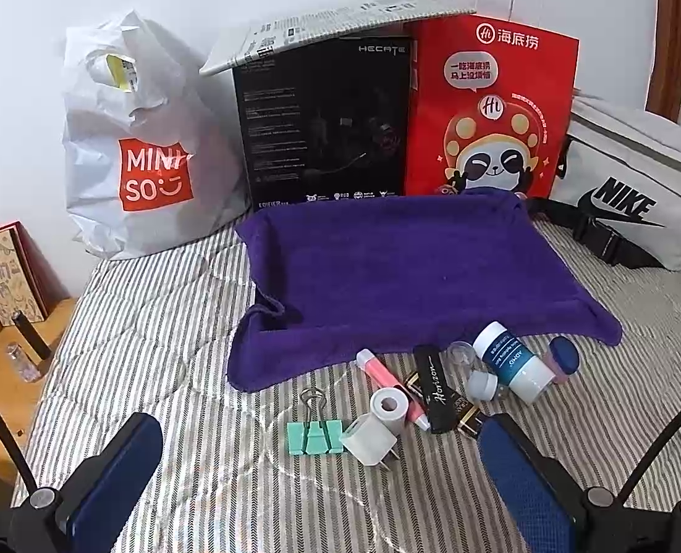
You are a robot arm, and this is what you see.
- Of the green binder clip near column 314, row 434 and the white Miniso bag near column 137, row 144, which one is farther from the camera?
- Of the white Miniso bag near column 137, row 144 and the green binder clip near column 314, row 434, the camera is farther from the white Miniso bag.
- Identify the one closer to the camera: the purple towel near column 409, row 268 or the black Horizon tube near column 435, row 388.
- Of the purple towel near column 409, row 268 and the black Horizon tube near column 435, row 388, the lower depth value goes to the black Horizon tube.
- Depth of the white tape roll near column 390, row 403 from the viewer? [centimetres]
- The camera is separated from the white tape roll near column 390, row 403 by 27.0 centimetres.
- what is the distance from camera to the red panda bag near column 489, row 113 minus the distance to the white-and-blue bottle near column 514, row 363
[centimetres]
- From the viewpoint, the red panda bag near column 489, row 113 is farther than the white-and-blue bottle near column 514, row 363 by approximately 14.5 centimetres.
- Tell me the distance from the viewpoint to the white charger plug near column 370, row 439. [centimetres]
- From the viewpoint of this photo, the white charger plug near column 370, row 439 is 24.3 centimetres away.
- depth from camera for the white Nike pouch near column 638, row 187
[centimetres]
- The depth of the white Nike pouch near column 638, row 187 is 40.5 centimetres.
- what is distance of the blue case near column 563, row 357 to the camera
[centimetres]
- The blue case near column 563, row 357 sits 28.4 centimetres from the camera.
